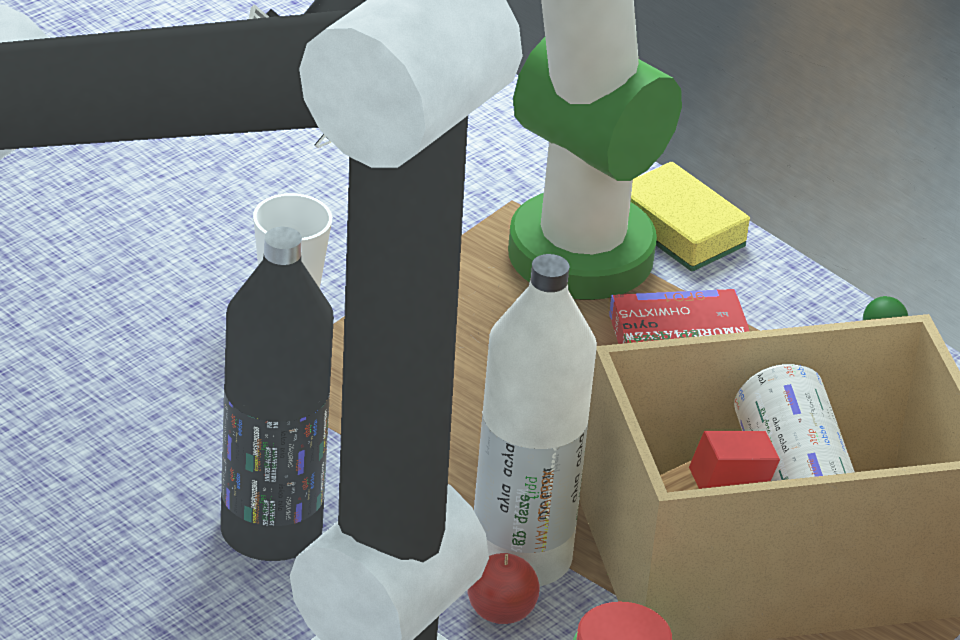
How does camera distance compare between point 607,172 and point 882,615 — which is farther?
point 607,172

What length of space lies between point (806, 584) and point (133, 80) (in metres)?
0.743

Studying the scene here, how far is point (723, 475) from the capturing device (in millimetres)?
2790

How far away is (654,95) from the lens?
121.78 inches

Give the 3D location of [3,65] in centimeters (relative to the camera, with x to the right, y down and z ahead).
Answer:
(-35.8, -19.1, 254.5)

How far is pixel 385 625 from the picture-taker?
2.607 m

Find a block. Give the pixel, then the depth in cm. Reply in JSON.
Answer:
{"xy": [733, 459], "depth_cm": 278.1}

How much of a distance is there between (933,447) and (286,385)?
22.69 inches

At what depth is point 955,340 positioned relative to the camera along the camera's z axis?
4.286m

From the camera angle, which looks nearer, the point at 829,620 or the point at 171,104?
the point at 171,104

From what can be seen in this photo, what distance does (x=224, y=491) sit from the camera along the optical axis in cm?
287.0

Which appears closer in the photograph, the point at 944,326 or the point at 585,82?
the point at 585,82

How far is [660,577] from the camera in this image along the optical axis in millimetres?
2773

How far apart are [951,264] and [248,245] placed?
1.447 m

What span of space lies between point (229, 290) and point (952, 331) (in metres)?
1.403

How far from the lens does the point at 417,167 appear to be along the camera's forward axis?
238.2cm

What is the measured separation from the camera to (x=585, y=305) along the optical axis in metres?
3.191

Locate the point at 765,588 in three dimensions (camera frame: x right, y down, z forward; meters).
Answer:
(0.236, 0.222, 2.810)
